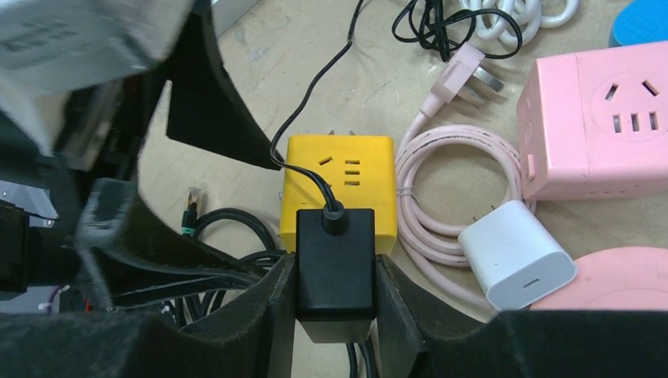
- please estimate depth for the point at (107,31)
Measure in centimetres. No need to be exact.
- 8 centimetres
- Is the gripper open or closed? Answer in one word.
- Closed
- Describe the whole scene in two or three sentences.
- A gripper holds a black power adapter with a thin black cord above a pale surface. Around it are a yellow socket block, a pink socket block, a white charger and several black, white and pale pink cables. Part of a round pink object and part of a blue object also show at the right side.
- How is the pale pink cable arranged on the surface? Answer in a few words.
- Coiled in loops
